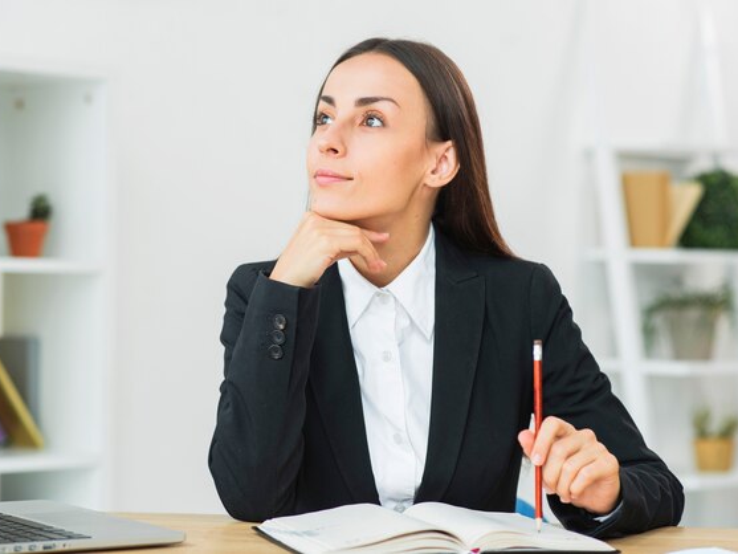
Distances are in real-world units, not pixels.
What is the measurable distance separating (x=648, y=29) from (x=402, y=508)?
104 inches

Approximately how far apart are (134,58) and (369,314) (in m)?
1.44

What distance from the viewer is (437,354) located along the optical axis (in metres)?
1.83

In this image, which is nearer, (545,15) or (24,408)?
(24,408)

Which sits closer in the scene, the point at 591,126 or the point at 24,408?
the point at 24,408

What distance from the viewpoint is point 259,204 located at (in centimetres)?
326

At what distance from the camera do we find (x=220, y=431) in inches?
66.1

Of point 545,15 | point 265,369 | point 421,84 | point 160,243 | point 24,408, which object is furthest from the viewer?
point 545,15

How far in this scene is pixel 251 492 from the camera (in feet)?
5.41

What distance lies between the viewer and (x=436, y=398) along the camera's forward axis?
1792mm

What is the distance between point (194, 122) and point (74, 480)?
3.22 feet

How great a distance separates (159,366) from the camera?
3118 mm

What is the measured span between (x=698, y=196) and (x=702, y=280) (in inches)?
18.7

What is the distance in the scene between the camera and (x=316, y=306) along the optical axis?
166 centimetres

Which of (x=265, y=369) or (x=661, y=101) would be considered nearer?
(x=265, y=369)

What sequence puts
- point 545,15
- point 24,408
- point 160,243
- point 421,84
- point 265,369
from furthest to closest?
point 545,15 → point 160,243 → point 24,408 → point 421,84 → point 265,369

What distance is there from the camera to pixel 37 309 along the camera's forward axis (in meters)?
2.77

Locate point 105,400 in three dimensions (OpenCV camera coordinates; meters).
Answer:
(-0.57, 0.27, 2.66)

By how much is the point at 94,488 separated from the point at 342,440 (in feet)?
3.60

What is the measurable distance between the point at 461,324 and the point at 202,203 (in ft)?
4.77

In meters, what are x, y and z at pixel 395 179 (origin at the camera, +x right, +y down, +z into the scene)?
(0.04, -0.15, 1.85)

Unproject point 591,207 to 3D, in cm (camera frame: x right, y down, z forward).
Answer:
(69, -22, 383)

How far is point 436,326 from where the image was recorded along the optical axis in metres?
1.86
